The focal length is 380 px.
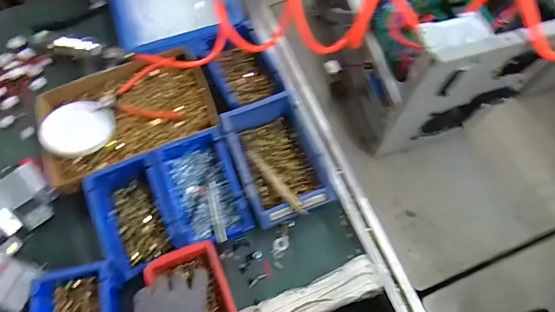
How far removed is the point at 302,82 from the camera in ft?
2.366

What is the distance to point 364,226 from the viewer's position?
0.623 m

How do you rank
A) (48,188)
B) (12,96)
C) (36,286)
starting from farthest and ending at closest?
(12,96) > (48,188) > (36,286)

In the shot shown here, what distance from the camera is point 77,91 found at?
0.624 m

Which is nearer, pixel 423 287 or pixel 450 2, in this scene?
pixel 450 2

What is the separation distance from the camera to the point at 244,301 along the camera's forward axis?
55.7 centimetres

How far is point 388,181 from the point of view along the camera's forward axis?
2.090 ft

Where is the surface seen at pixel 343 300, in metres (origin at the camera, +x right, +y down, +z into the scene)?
(0.096, 0.211, 0.553)

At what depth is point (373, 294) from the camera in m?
0.556

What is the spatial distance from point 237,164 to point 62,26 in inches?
19.26

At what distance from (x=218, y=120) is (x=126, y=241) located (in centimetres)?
22.8

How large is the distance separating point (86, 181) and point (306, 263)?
347 millimetres

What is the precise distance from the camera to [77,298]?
0.527 meters

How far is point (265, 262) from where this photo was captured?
579 millimetres

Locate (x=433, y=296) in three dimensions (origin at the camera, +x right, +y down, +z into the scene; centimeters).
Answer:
(23.4, 21.1, 57.0)

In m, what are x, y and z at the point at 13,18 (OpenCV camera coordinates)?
(-0.571, -0.297, 0.829)

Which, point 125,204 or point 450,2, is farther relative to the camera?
point 125,204

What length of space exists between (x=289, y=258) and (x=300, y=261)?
0.65 inches

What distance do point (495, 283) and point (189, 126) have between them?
52.5 cm

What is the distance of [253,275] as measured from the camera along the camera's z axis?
571 mm

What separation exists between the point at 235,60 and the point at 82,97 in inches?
10.36

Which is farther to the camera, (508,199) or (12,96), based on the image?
(12,96)

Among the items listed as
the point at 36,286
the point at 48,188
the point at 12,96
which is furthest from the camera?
the point at 12,96
